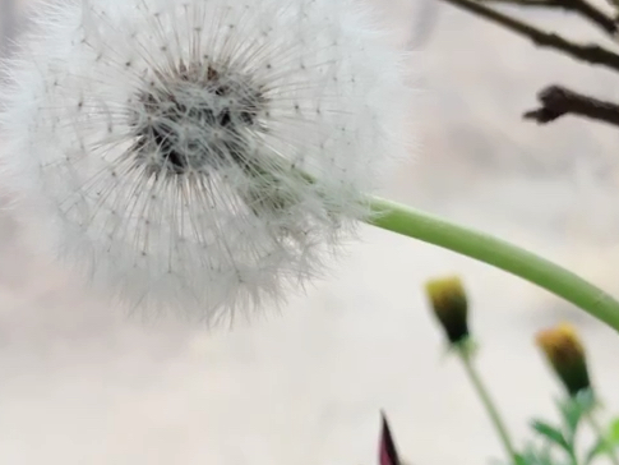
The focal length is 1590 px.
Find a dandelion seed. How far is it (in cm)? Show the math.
Position in the image: (201, 121)
Endpoints: (24, 207), (380, 33)
Size in pixels = √((380 − 24)² + (207 − 33)²) = 396 px
Real size ≈ 4.9 cm
Distance from the camera = focal length × real size ÷ size in pixels = 1590 × 4.9 ÷ 396 = 19.7 cm
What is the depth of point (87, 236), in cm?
20.0
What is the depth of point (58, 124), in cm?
19.9
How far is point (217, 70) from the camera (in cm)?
19.9
